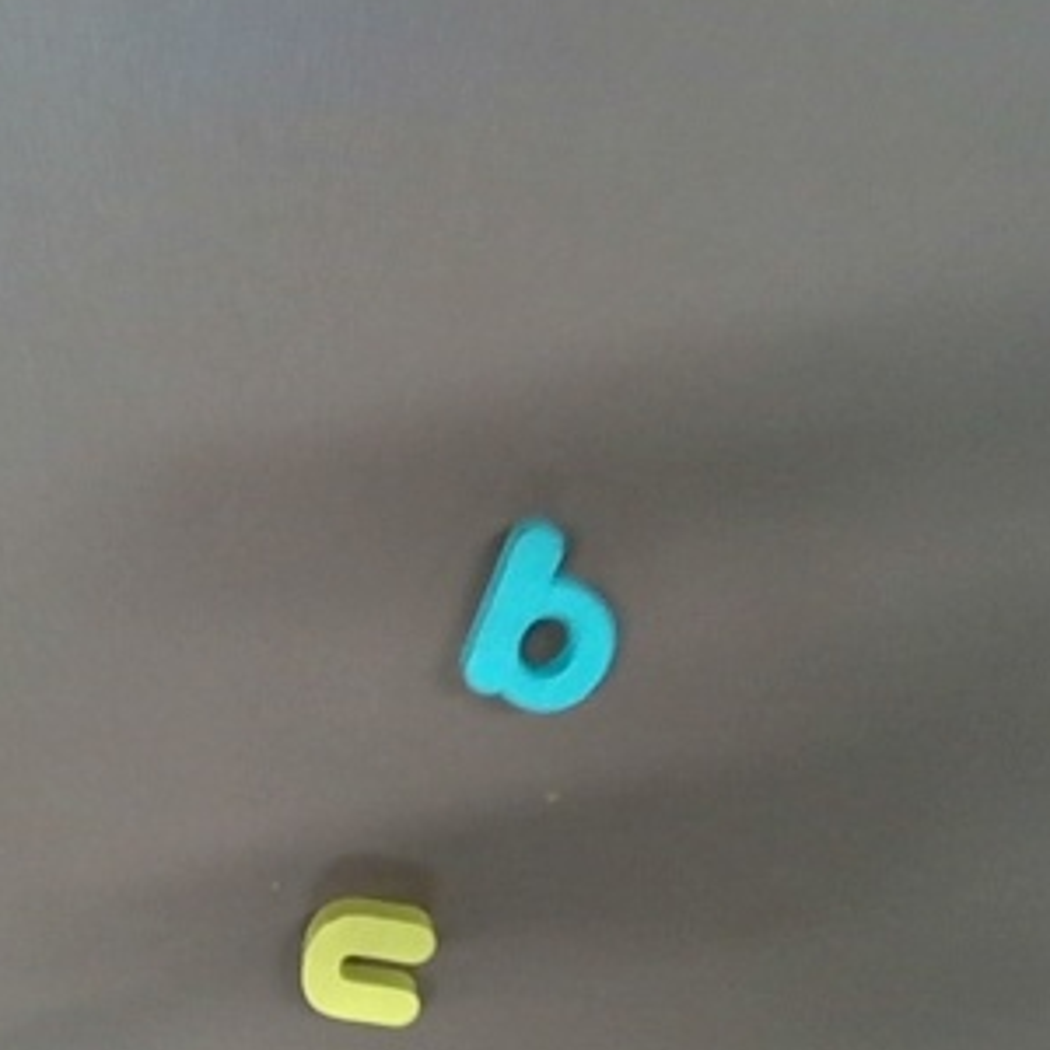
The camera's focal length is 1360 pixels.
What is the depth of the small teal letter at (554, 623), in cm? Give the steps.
Physical size ≈ 2.6 cm
Edge pixels: (483, 596), (614, 647)
Size in the image = √((614 - 483)² + (647 - 596)²) = 141 px
Depth = focal length · physical size / size in the image = 1360 · 2.6 / 141 = 25.1 cm
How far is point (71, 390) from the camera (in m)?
0.234
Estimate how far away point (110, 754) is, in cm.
25.5
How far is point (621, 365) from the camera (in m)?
0.239
